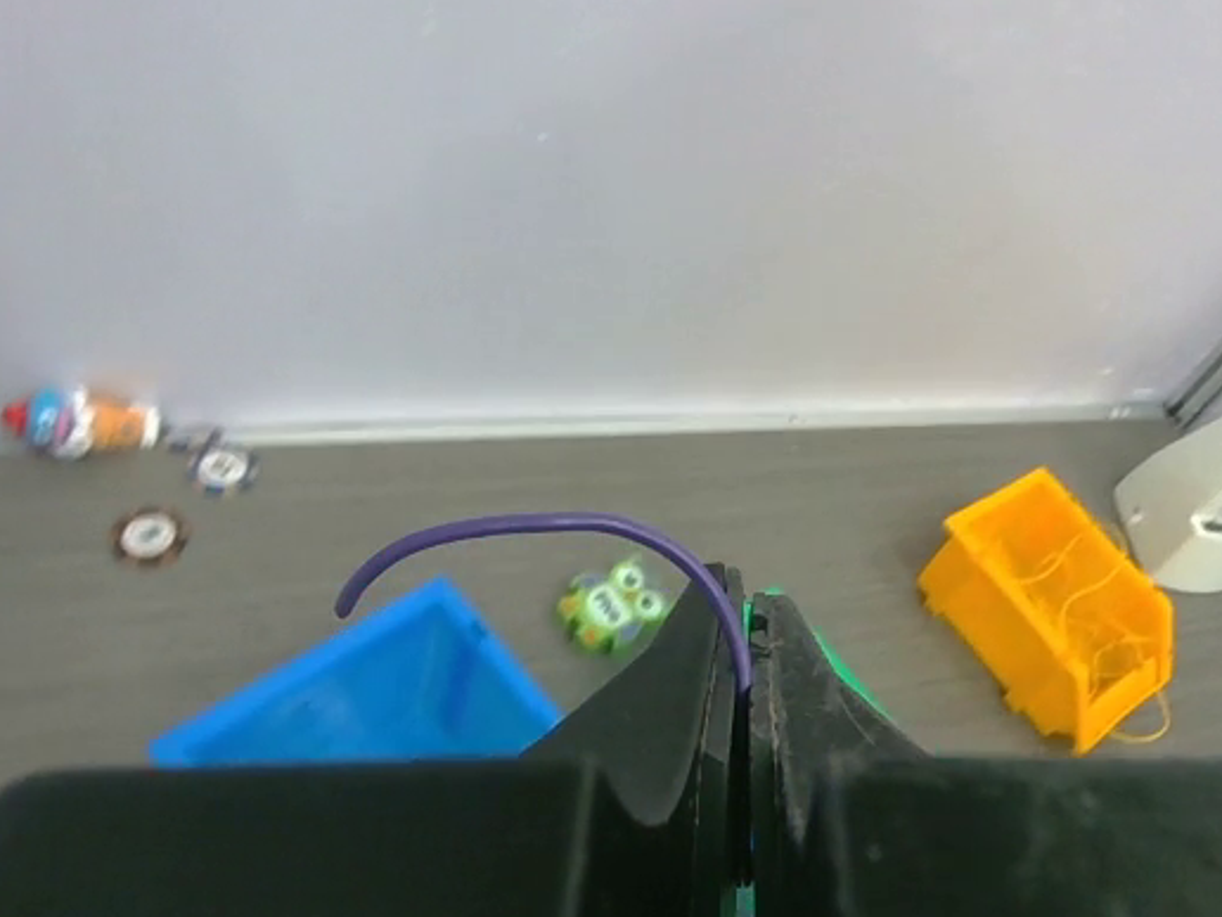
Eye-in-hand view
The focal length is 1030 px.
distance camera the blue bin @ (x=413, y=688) approximately 56.1 centimeters
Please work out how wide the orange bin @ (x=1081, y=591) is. approximately 18.4 centimeters
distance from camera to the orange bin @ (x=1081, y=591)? approximately 77.8 centimeters
